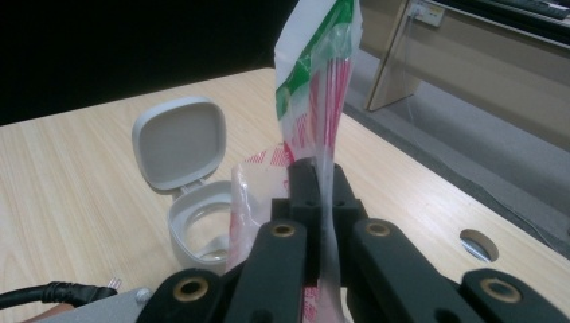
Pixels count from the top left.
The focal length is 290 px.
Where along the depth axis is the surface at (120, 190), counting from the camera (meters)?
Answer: Somewhere near 0.368 m.
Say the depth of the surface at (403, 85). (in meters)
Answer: The depth is 1.907 m.
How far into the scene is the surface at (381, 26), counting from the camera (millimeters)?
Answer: 1604 mm.
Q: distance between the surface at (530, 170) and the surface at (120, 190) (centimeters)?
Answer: Estimated: 205.9 cm.
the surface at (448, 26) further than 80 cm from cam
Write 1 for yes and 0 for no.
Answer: 1
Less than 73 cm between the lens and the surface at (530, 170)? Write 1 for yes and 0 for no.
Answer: 0
